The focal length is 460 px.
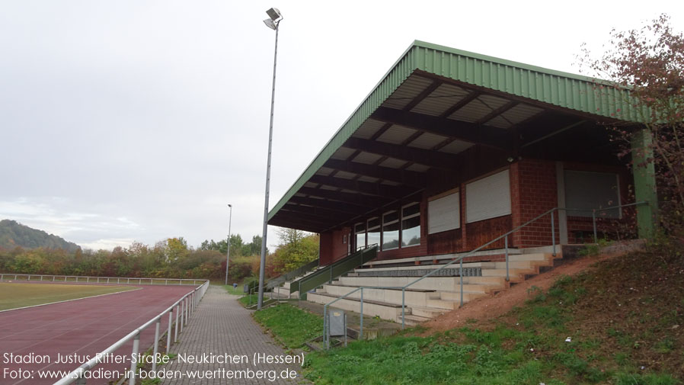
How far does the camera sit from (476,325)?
26.4 ft

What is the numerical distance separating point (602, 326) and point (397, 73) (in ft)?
20.1

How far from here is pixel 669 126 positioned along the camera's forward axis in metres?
8.97

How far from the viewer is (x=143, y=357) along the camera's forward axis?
8.63 metres

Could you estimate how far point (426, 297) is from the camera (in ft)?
36.2

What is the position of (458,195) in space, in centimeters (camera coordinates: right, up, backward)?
(401, -10, -1577)

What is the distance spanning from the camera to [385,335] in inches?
370

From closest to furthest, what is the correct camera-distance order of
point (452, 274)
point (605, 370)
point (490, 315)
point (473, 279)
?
point (605, 370) < point (490, 315) < point (473, 279) < point (452, 274)

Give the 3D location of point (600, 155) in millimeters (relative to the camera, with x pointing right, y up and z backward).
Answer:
(7179, 1036, -12773)

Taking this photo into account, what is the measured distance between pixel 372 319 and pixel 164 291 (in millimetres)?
35576

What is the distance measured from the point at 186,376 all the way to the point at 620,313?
6.67 metres

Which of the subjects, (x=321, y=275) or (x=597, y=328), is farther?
(x=321, y=275)

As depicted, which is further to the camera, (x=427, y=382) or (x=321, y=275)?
(x=321, y=275)

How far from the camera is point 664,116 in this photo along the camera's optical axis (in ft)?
27.5

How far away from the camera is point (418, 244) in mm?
19078

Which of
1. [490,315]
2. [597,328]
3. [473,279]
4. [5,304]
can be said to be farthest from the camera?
[5,304]

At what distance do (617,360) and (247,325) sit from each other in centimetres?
1252

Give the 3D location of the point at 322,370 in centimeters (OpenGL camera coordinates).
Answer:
(-32, -290, -753)

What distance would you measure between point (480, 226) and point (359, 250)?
1467 cm

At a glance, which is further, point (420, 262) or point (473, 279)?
point (420, 262)

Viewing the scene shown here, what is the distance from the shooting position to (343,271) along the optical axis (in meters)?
23.8

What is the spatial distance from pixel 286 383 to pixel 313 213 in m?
22.4

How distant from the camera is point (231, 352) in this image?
390 inches
